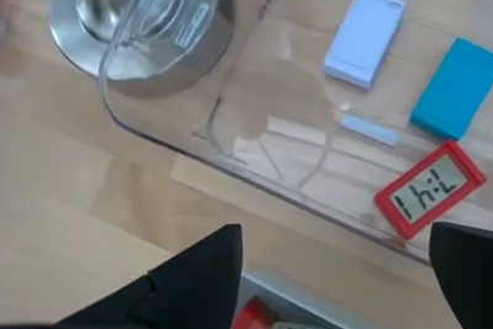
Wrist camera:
In a horizontally flipped copy of this photo, is the blue block at <456, 91> to the left or right of the white block at <372, 21>?
left

Which one, the white block at <372, 21> or the blue block at <456, 91>, is not the leftmost of the two?
the blue block

